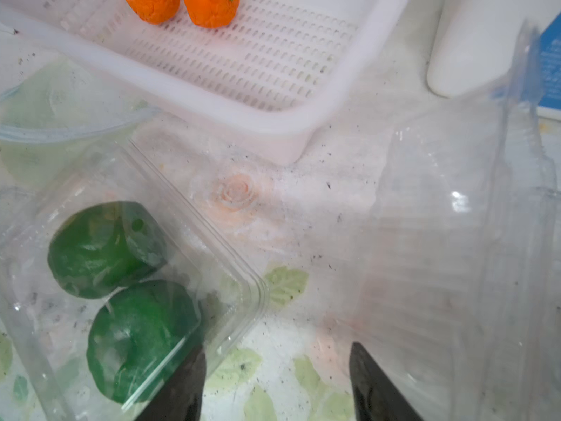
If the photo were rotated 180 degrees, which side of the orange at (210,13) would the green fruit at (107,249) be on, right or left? right
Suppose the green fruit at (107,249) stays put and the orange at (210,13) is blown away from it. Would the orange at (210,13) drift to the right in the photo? yes
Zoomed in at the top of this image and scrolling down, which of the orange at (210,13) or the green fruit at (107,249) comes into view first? the orange
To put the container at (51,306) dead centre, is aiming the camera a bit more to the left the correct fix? yes
